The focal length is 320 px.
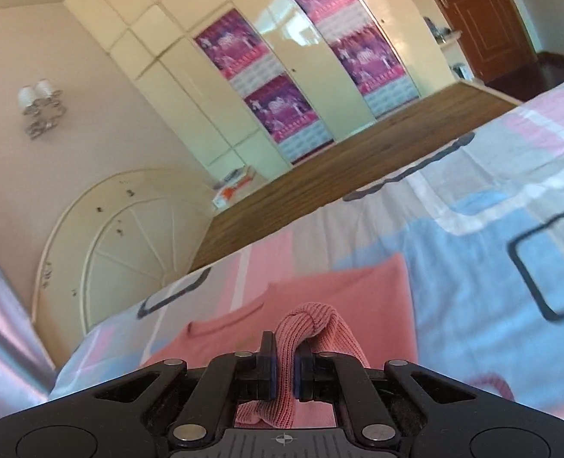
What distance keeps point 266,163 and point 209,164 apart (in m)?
0.46

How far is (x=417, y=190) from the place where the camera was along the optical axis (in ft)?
1.38

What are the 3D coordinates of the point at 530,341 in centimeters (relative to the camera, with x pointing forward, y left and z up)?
(18.4, -19.6, -8.2)

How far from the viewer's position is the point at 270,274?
499mm

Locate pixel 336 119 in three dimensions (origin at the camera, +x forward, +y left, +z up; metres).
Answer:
(2.260, -0.397, 0.814)

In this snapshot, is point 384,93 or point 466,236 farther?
point 384,93

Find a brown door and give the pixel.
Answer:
(478,11)

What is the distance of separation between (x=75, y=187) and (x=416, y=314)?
1649mm

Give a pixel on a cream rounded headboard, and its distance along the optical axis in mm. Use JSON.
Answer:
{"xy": [121, 239], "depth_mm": 1452}

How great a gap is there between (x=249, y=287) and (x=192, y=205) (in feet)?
5.65

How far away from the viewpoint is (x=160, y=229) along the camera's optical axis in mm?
1741

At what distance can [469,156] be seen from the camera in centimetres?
40.3

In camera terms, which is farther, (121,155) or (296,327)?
(121,155)

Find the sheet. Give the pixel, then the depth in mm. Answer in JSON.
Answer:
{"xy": [478, 265], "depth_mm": 273}

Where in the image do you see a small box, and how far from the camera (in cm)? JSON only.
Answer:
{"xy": [233, 184], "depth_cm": 236.4}

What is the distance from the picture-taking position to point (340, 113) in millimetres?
2232

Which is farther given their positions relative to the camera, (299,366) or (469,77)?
(469,77)

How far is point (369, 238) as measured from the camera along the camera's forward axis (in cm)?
41.2

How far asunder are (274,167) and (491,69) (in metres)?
2.19

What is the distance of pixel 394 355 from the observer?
253 mm

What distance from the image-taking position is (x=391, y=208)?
0.43m
